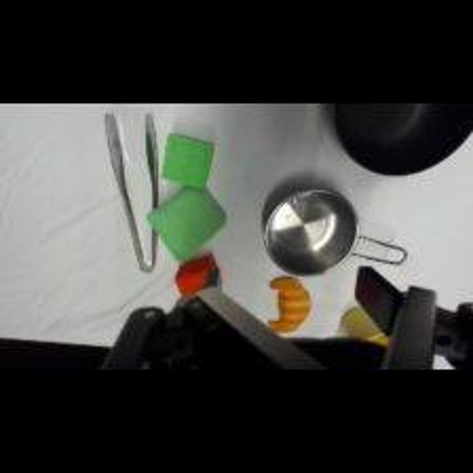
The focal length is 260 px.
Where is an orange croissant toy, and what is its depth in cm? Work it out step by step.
Position in the image: (290, 303)
Edge pixels: (278, 304), (310, 306)
Span in the image = √((310 - 278)² + (306 - 304)²) = 32 px
True span ≈ 5.3 cm
Depth = focal length · true span / span in the image = 260 · 5.3 / 32 = 43.1 cm
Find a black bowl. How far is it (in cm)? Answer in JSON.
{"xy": [406, 136], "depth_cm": 35.6}
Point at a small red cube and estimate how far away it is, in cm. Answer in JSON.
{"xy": [197, 277], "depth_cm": 38.1}
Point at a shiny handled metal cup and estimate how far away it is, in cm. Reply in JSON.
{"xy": [309, 231], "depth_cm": 40.6}
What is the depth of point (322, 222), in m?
0.40
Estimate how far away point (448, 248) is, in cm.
42.1
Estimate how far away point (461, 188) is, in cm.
38.8
